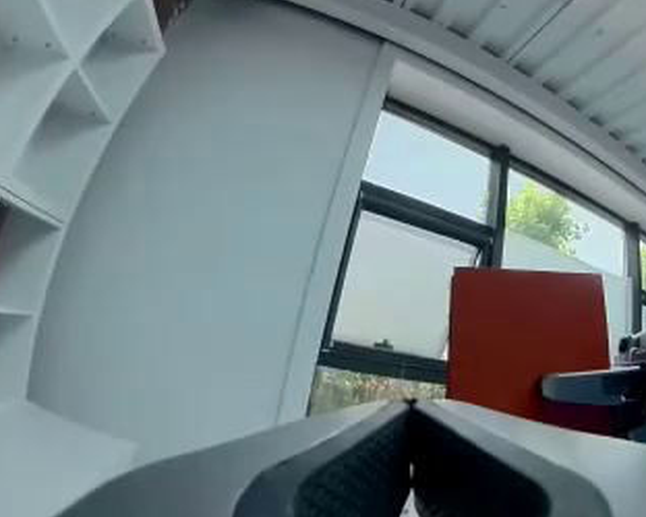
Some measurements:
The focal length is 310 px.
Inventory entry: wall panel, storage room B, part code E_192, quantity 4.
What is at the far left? White shelves with compartments
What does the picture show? A tilted view from a gripper camera shows a room with a pale wall, white shelves, dark-framed windows and a flat reddish object held by another gripper or clamp.
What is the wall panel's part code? The part code is E_192.
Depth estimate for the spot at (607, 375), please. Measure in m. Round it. 0.2 meters
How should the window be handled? Move it gently by its frame or handle, without pressing on the glass.
